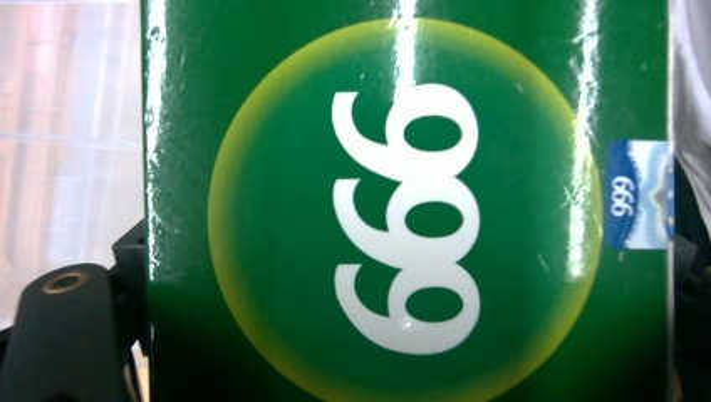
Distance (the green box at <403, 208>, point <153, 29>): 0.055 m
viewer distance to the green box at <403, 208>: 0.063 m
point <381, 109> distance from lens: 0.063 m
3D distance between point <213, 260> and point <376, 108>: 0.040 m
